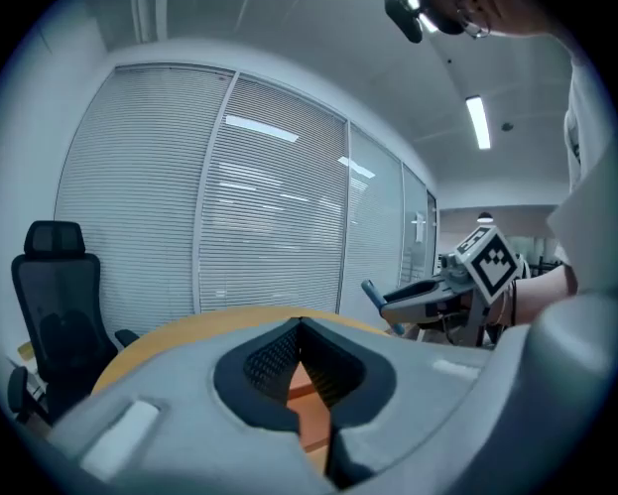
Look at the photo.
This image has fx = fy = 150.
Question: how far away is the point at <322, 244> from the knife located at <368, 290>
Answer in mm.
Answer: 958 millimetres

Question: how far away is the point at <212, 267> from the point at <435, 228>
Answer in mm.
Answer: 4141 millimetres

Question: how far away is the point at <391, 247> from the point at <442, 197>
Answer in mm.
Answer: 2767 millimetres

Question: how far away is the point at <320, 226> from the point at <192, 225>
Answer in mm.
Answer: 856 millimetres

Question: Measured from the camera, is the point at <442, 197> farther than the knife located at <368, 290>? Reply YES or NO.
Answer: YES

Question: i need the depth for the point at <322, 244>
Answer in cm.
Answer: 115.9 centimetres

